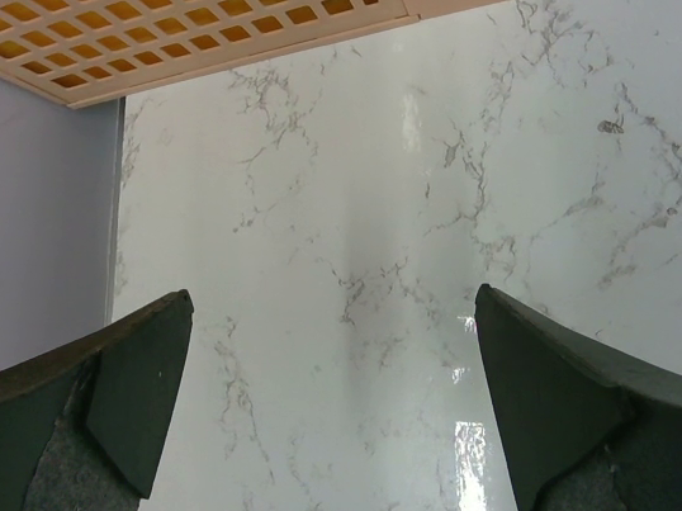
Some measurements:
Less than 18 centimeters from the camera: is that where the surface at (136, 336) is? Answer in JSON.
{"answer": true}

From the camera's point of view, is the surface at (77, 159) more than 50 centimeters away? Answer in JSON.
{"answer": false}

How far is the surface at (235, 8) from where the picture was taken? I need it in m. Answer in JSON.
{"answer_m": 0.251}

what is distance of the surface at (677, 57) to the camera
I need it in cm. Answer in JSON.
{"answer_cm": 21.8}

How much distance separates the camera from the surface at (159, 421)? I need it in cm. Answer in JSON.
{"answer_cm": 12.3}

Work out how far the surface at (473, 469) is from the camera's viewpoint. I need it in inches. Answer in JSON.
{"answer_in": 9.1}

